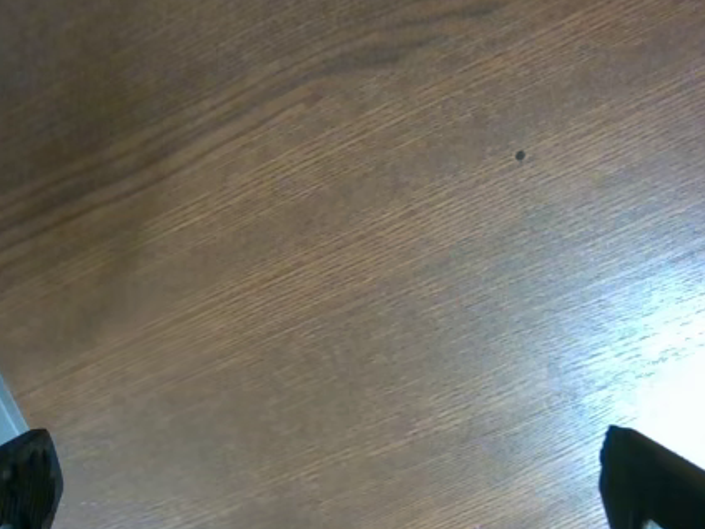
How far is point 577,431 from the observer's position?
28.6 cm

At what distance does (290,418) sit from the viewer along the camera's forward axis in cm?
28.8

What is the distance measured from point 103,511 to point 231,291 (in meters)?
0.146

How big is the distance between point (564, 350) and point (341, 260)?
0.123 m

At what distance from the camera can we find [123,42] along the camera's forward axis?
0.897 feet

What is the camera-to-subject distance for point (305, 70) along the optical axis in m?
0.274

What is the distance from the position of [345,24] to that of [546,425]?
0.755ft

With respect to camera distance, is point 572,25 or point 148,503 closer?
point 572,25

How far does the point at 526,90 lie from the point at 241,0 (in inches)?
5.93

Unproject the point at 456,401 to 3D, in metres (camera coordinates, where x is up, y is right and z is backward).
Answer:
(-0.072, 0.054, -0.286)

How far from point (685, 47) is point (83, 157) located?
0.309m

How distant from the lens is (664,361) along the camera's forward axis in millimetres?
283

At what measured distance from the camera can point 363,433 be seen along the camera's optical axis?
0.288 meters

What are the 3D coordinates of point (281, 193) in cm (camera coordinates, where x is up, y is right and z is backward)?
(3.7, -3.7, -27.9)

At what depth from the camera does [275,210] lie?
0.917ft

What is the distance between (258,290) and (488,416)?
13.7 cm

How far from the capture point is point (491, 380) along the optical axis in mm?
285

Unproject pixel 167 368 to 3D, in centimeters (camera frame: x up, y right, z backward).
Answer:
(-5.6, -10.1, -28.7)

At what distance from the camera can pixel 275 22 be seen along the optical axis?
27.2cm

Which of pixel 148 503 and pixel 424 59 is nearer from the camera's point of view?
pixel 424 59
